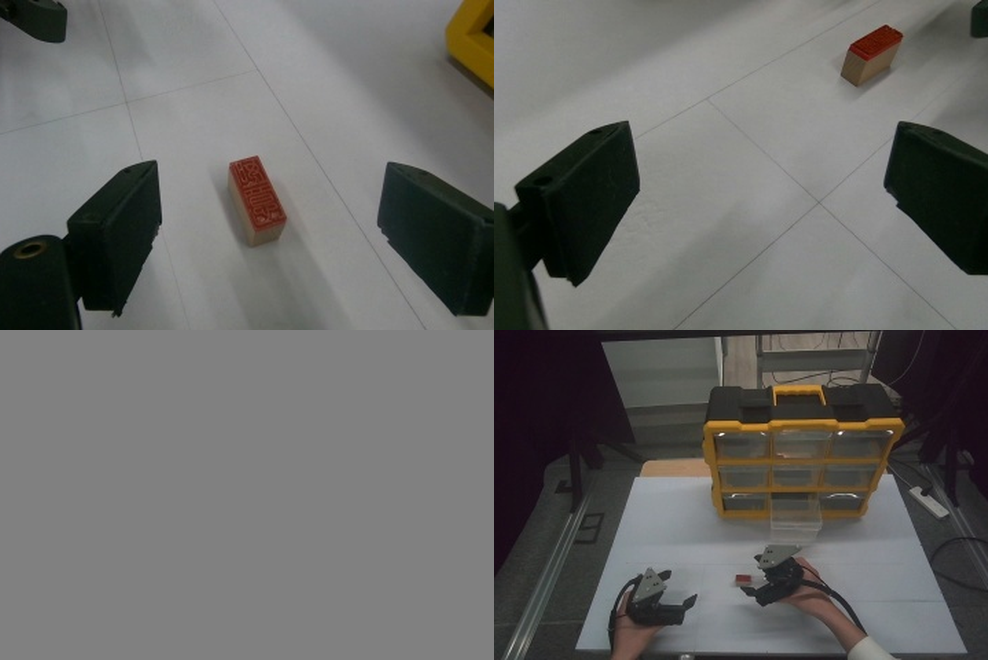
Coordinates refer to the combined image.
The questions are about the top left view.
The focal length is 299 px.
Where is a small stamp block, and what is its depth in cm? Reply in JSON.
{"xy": [258, 201], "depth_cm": 13.1}
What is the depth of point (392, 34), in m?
0.241
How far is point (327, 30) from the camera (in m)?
0.241
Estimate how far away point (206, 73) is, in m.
0.208
